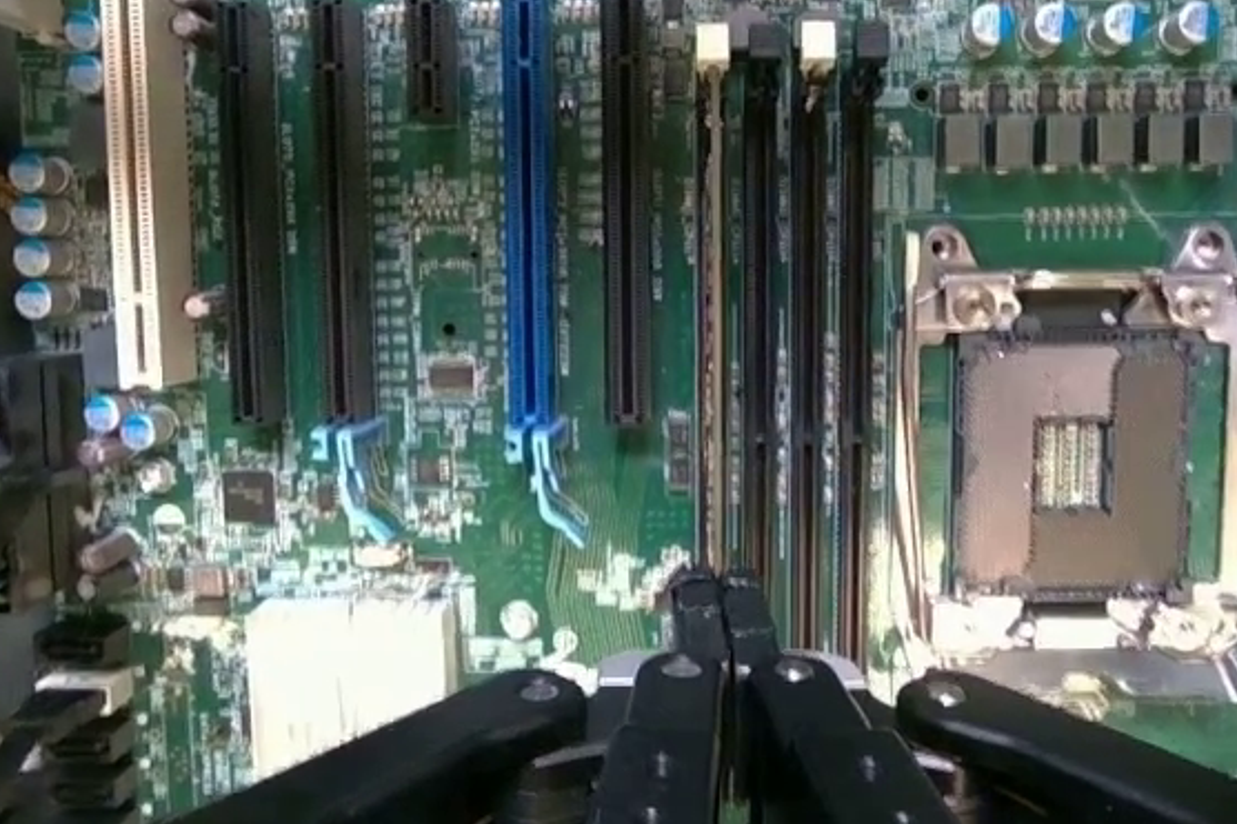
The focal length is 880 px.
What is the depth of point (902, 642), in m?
0.192
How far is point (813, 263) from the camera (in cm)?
18.6
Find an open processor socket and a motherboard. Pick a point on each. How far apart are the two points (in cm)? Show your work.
Open processor socket: pixel (1073, 445), depth: about 18.8 cm
Motherboard: pixel (463, 287), depth: about 19.2 cm
Offset in the image plane: about 13.7 cm
Depth offset = 19.2 - 18.8 = 0.4 cm
Distance = sqrt(offset in the image plane^2 + depth offset^2) = sqrt(13.7^2 + 0.4^2) = 13.7 cm
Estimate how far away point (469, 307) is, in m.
0.193
